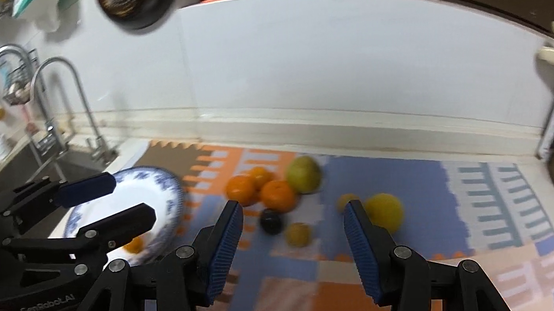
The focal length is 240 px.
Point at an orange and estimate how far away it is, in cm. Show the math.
Pixel: (277, 195)
Opposite edges: (267, 182), (289, 211)
Span in the image = sqrt((289 - 267)^2 + (211 - 182)^2) = 36 px
Actual span: about 4.3 cm
Depth = focal length * actual span / span in the image = 240 * 4.3 / 36 = 28.7 cm
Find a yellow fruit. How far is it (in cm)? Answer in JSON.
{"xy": [384, 209], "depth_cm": 23.4}
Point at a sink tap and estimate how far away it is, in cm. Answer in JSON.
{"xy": [102, 152], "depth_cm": 39.9}
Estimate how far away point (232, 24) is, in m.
0.33
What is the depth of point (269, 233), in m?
0.27
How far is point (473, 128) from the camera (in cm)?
34.3
